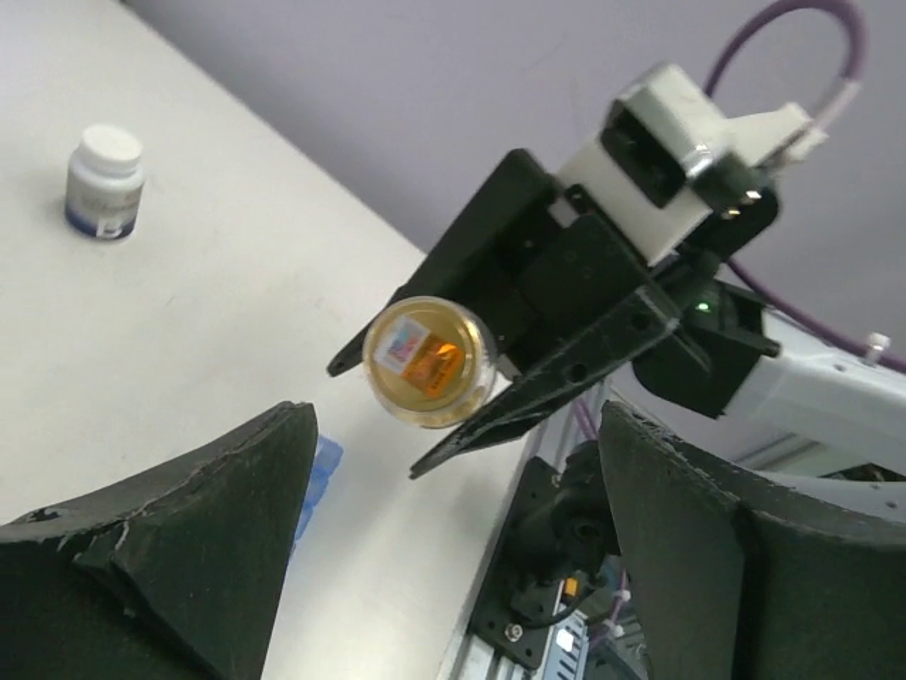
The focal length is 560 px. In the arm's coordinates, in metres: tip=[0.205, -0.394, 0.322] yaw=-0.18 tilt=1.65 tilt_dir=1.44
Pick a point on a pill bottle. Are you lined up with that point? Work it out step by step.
Pill bottle: pixel (429, 354)
Going straight down, the gripper lands at: (195, 670)
Offset right in the image ~ 0.001 m
Offset up in the image ~ 0.036 m
Image right, in the arm's axes = (cos(yaw), sin(yaw)) = (cos(-0.18), sin(-0.18)) = (0.984, -0.179)
Image up, in the arm's axes = (-sin(yaw), cos(yaw)) = (0.179, 0.984)
Move = offset right * image right + offset up * image up = 0.001 * (0.984, -0.179) + 0.036 * (0.179, 0.984) = (0.007, 0.035) m
Target = tip + move = (0.205, -0.394) + (0.007, 0.035) = (0.212, -0.359) m
Length of the move = sqrt(0.007**2 + 0.035**2) = 0.036 m
Lined up (within 0.02 m)? 0.036 >= 0.02, so no
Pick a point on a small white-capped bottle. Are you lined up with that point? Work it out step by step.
Small white-capped bottle: pixel (105, 180)
Going straight down, the gripper lands at: (195, 670)
Offset right in the image ~ -0.182 m
Offset up in the image ~ 0.283 m
Image right, in the arm's axes = (cos(yaw), sin(yaw)) = (cos(-0.18), sin(-0.18)) = (0.984, -0.179)
Image up, in the arm's axes = (-sin(yaw), cos(yaw)) = (0.179, 0.984)
Move = offset right * image right + offset up * image up = -0.182 * (0.984, -0.179) + 0.283 * (0.179, 0.984) = (-0.128, 0.311) m
Target = tip + move = (0.205, -0.394) + (-0.128, 0.311) = (0.077, -0.083) m
Length of the move = sqrt((-0.128)**2 + 0.311**2) = 0.336 m
Lined up (within 0.02 m)? 0.336 >= 0.02, so no
